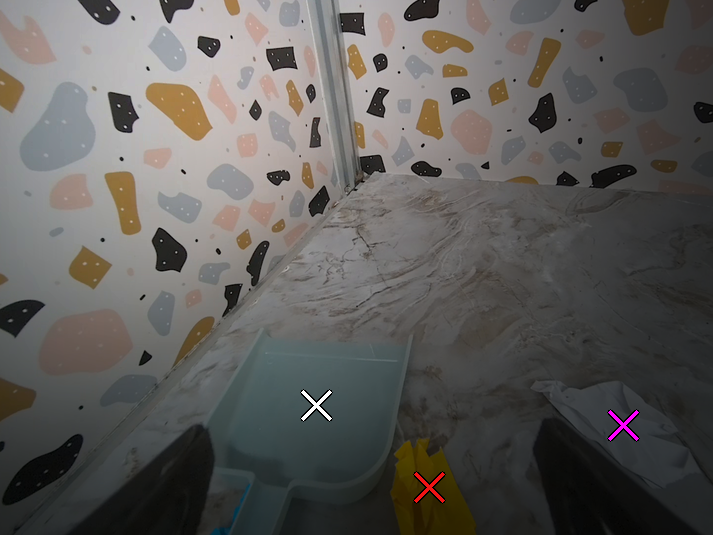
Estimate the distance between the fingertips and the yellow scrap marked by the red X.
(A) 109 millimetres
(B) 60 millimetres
(A) 109 millimetres
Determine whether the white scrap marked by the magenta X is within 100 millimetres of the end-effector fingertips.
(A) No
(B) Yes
(A) No
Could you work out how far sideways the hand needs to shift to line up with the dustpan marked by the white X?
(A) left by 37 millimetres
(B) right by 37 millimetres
(A) left by 37 millimetres
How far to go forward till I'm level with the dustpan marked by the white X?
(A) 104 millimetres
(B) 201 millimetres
(A) 104 millimetres
